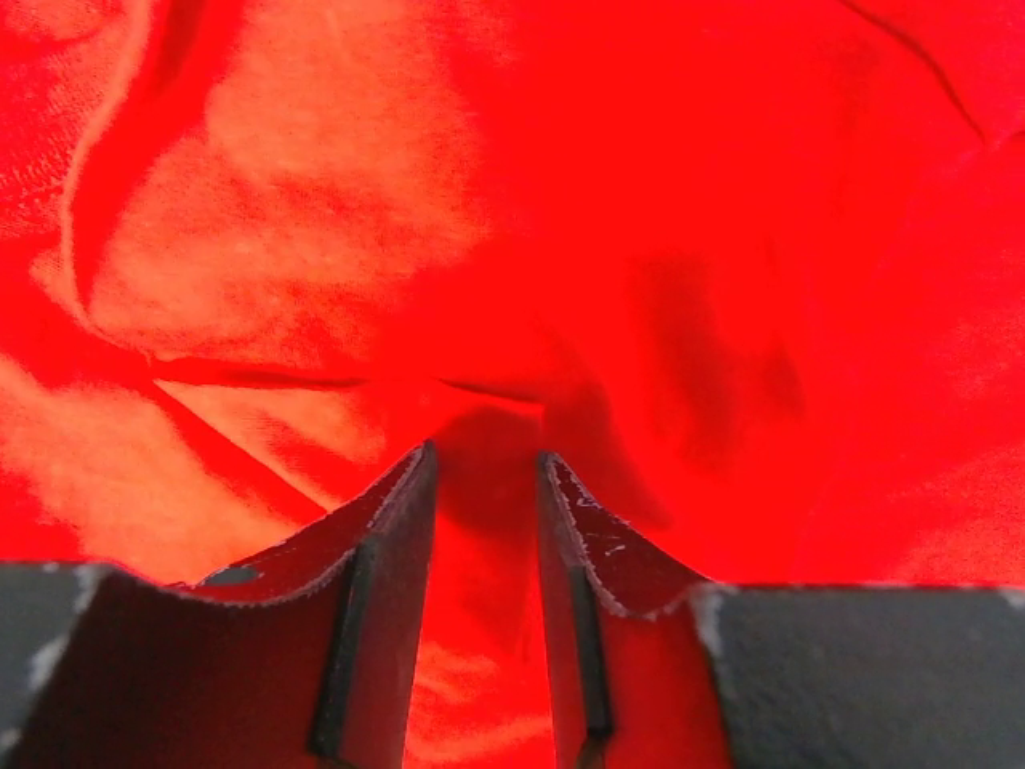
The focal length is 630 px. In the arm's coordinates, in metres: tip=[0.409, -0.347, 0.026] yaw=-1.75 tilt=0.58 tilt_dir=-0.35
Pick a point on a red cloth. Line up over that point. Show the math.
Red cloth: at (684, 247)
Going straight down, the gripper lands at: (484, 453)
Offset right in the picture ≈ 0.044 m
Offset up in the picture ≈ 0.050 m
Picture right, in the arm's axes = (cos(yaw), sin(yaw)) = (cos(-1.75), sin(-1.75)) = (-0.178, -0.984)
Picture up, in the arm's axes = (-sin(yaw), cos(yaw)) = (0.984, -0.178)
Move = offset right * picture right + offset up * picture up = 0.044 * (-0.178, -0.984) + 0.050 * (0.984, -0.178) = (0.041, -0.052) m
New position = tip + move = (0.409, -0.347) + (0.041, -0.052) = (0.450, -0.399) m
Length of the move = sqrt(0.041^2 + (-0.052)^2) = 0.066 m
Lined up before the move (within 0.02 m)? 0.066 >= 0.02, so no
